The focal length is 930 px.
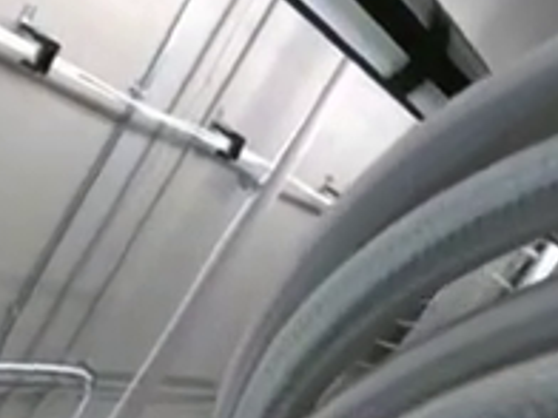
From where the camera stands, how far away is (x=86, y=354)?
3.208 m

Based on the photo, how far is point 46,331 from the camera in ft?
9.786

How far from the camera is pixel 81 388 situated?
10.625 ft

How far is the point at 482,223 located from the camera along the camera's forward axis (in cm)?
8.5

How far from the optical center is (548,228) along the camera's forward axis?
8.4 centimetres

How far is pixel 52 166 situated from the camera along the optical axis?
8.751ft

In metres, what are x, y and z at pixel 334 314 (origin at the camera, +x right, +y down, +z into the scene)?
(0.005, 0.010, 0.092)

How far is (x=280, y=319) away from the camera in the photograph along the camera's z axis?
0.326ft

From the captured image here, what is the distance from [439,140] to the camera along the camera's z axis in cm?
9.2

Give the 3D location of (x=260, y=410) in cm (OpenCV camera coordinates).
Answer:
(-0.2, 2.1, 9.4)

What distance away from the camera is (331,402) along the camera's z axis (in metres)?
0.085
